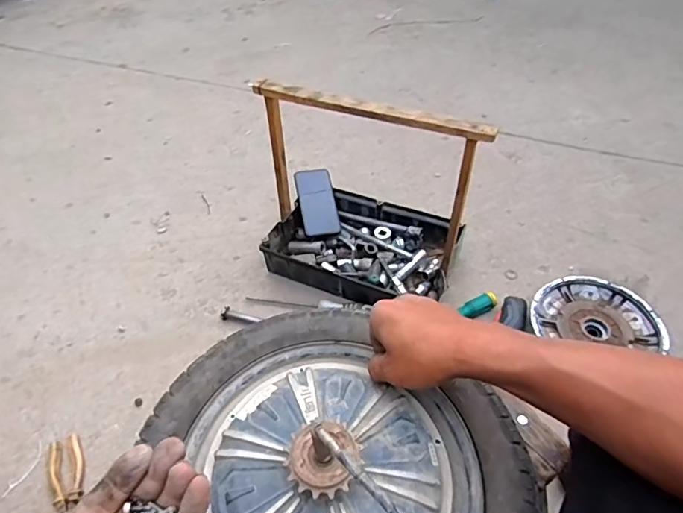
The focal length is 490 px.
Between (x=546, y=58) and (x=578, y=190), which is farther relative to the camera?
(x=546, y=58)

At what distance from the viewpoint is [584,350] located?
14.30 inches

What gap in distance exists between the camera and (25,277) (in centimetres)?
105.4

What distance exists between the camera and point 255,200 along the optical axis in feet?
3.94

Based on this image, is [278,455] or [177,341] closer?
[278,455]

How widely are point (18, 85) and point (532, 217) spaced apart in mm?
1653

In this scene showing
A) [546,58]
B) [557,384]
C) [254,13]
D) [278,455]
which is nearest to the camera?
[557,384]

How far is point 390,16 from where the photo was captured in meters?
1.79

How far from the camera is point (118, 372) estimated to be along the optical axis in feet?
2.93

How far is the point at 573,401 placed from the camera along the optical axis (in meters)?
0.35

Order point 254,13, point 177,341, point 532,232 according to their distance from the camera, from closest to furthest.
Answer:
point 177,341 < point 532,232 < point 254,13

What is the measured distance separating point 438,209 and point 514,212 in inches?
6.93

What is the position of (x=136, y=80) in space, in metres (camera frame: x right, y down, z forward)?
(-0.675, -0.581, 1.592)

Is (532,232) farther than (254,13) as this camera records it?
No

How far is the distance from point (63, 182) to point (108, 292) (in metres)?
0.44

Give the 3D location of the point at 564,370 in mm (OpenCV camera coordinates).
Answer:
(161, 83, 352)

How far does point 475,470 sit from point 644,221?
89.4 centimetres

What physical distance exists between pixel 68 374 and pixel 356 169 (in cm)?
79.9

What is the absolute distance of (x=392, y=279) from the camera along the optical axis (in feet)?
3.22

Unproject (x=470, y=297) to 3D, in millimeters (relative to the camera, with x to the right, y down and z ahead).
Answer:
(262, 84, 992)

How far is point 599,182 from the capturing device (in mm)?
1190

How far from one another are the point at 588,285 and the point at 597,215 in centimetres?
26.4

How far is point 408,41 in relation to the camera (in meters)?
1.68
